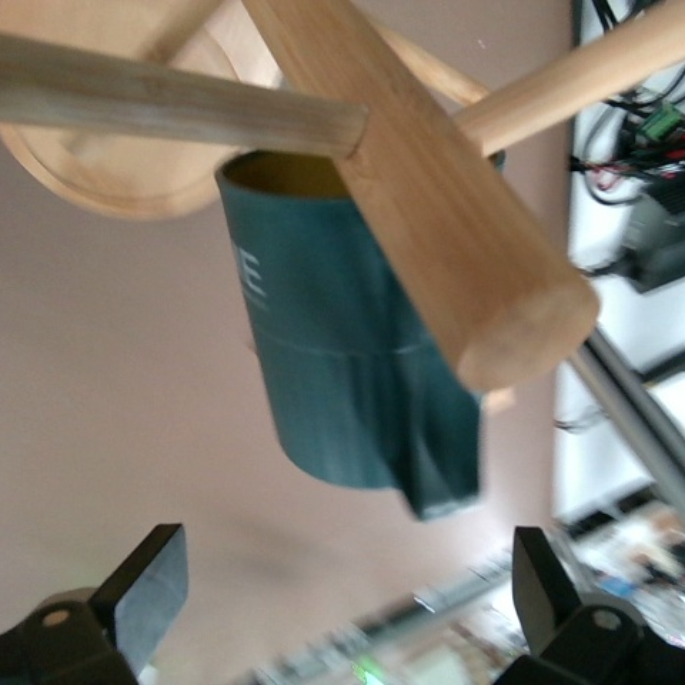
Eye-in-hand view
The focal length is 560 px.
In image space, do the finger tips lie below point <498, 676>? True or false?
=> False
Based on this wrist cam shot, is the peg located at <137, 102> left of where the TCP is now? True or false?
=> True
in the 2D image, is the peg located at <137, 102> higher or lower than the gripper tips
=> Higher
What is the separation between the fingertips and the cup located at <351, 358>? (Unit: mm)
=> 68
